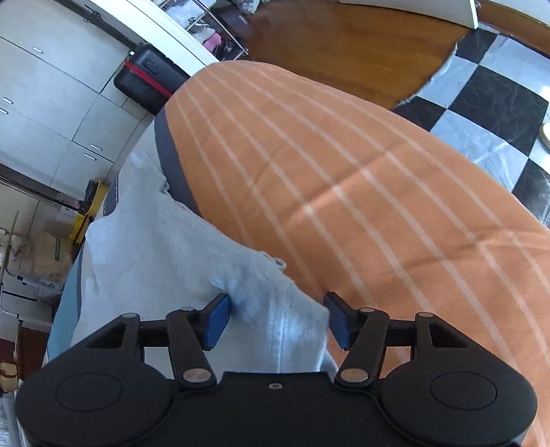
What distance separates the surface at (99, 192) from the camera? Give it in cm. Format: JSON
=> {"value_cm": 132.3}
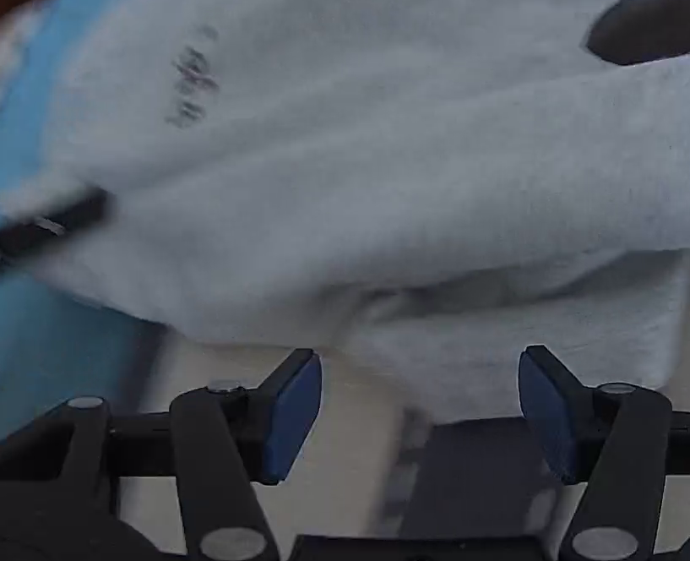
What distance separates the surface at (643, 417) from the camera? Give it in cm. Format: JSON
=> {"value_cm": 8.2}
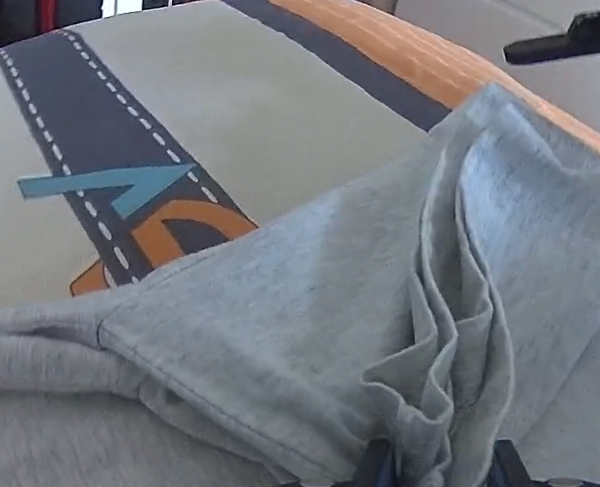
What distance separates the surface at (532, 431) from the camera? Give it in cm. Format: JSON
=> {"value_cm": 18.2}
